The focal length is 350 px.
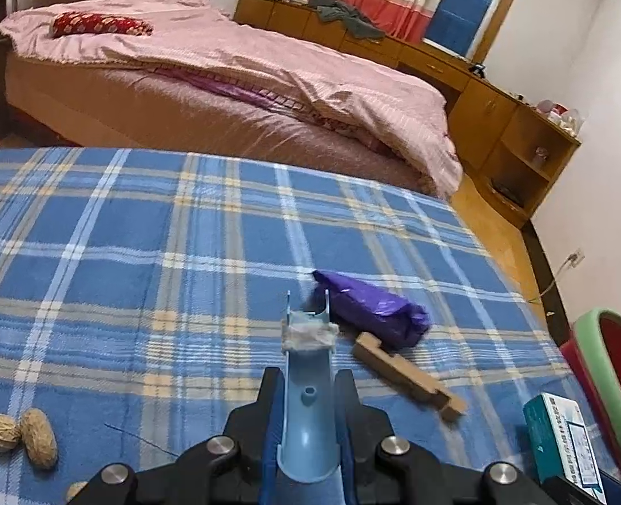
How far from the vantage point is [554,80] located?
7.959ft

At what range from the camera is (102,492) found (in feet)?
0.171

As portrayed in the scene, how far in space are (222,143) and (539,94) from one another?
10.438ft

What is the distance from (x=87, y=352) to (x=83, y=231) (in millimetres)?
95

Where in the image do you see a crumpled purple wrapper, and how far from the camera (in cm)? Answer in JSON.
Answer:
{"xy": [375, 313], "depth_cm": 19.4}

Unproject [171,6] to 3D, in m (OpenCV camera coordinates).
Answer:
(-0.893, -1.639, 1.754)

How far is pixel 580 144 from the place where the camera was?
1.753 metres

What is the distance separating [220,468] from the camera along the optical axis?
0.067 metres

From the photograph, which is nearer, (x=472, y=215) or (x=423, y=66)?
(x=472, y=215)

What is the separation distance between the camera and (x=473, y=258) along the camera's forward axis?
0.336 metres

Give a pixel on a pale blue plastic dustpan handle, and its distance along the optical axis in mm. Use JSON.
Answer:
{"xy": [310, 413], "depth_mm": 107}

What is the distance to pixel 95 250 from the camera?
0.189 m

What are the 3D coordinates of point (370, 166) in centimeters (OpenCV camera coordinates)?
(13.5, -19.8, 77.9)

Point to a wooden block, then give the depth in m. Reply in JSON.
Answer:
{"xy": [409, 377], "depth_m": 0.179}

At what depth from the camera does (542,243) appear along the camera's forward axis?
1.827 meters

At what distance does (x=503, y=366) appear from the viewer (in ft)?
0.731

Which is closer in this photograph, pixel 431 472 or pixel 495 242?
pixel 431 472

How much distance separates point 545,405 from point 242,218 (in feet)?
0.801

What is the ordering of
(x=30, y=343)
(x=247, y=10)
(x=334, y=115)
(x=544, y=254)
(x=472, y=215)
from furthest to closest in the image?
1. (x=247, y=10)
2. (x=472, y=215)
3. (x=544, y=254)
4. (x=334, y=115)
5. (x=30, y=343)

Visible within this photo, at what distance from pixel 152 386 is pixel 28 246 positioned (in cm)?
13.1
